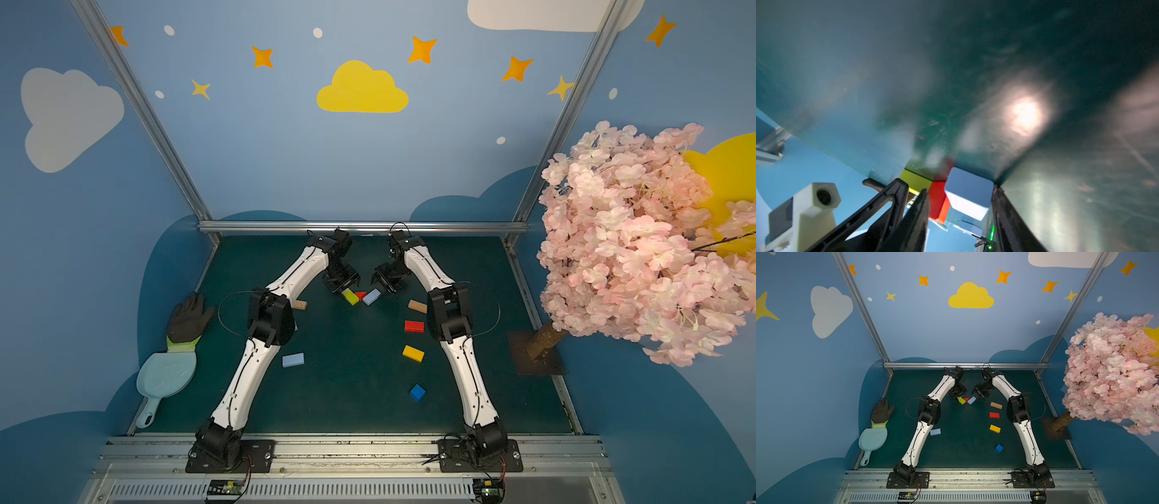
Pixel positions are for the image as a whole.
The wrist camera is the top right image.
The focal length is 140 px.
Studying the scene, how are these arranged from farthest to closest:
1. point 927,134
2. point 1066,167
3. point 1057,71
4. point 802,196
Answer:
1. point 802,196
2. point 927,134
3. point 1066,167
4. point 1057,71

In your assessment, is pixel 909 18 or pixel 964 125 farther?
pixel 964 125

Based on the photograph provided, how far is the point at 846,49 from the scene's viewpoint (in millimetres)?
53

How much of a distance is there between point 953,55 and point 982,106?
0.059 ft

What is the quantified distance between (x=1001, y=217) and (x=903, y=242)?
0.179 ft

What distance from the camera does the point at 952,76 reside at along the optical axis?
0.045 m

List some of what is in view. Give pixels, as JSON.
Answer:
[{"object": "light blue block", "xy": [968, 191]}, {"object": "wedge", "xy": [936, 200]}]

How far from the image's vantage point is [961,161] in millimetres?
87

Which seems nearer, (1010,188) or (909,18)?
(909,18)

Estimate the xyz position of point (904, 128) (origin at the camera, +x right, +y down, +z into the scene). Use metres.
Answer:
(-0.031, 0.003, 0.085)

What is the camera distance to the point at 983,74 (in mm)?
40

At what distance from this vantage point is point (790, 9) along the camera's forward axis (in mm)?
50

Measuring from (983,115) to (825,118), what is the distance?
16.3 cm

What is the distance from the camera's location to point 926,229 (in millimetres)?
108

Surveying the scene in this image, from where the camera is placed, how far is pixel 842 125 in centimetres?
13.2

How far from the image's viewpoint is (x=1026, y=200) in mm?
91

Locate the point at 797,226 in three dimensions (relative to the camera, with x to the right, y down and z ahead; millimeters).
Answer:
(-147, 89, 131)

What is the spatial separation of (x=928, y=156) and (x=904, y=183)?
0.069 meters
